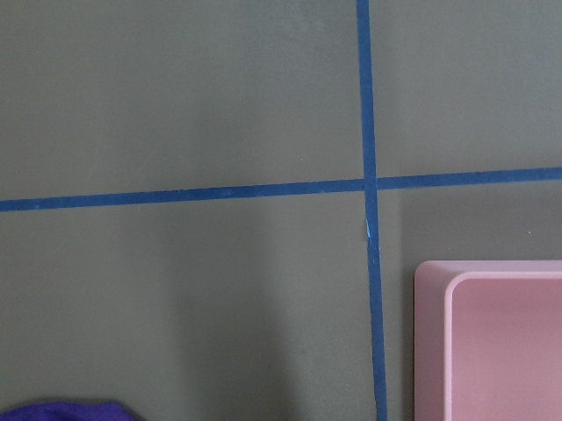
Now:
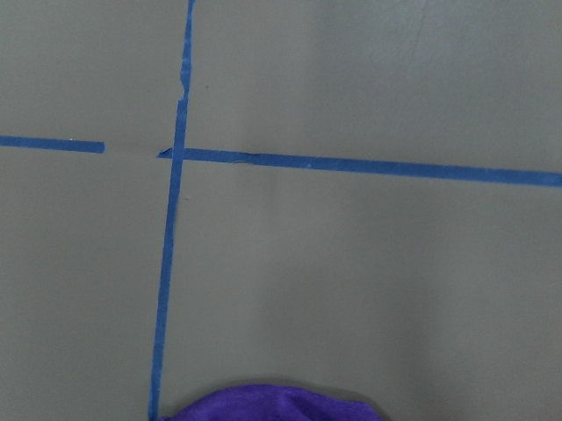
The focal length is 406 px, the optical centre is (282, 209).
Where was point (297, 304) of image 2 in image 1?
[47, 330]
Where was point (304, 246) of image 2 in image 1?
[45, 277]
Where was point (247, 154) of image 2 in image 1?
out of view
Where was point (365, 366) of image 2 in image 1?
[112, 371]
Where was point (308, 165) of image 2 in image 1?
[37, 206]
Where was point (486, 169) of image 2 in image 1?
[179, 192]
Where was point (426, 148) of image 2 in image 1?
[131, 180]
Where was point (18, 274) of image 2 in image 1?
out of view
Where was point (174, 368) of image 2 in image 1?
out of view
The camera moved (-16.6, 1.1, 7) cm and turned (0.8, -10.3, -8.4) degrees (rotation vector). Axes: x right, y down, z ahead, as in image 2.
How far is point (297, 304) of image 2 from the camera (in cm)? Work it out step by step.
Match in image 1: (47, 330)
Lens distortion: small
With the camera's turn undone = (47, 330) rotated by (-0.8, 10.3, 8.4) degrees = (121, 298)
Parallax in x = 121 - 297 = -176 px
Pixels from centre = 121 - 282 = -161 px
Depth = (focal length · move right - pixels from centre · move ahead) / parallax = (406 · (-16.6) - (-161) · 7) / (-176) = (-6739.6 - (-1127)) / (-176) = -5612.6 / (-176) = 31.9 cm
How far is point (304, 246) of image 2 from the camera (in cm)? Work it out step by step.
Match in image 1: (45, 277)
Lens distortion: small
With the camera's turn undone = (45, 277) rotated by (-0.8, 10.3, 8.4) degrees = (127, 249)
Parallax in x = 127 - 304 = -177 px
Pixels from centre = 127 - 282 = -155 px
Depth = (focal length · move right - pixels from centre · move ahead) / parallax = (406 · (-16.6) - (-155) · 7) / (-177) = (-6739.6 - (-1085)) / (-177) = -5654.6 / (-177) = 31.9 cm
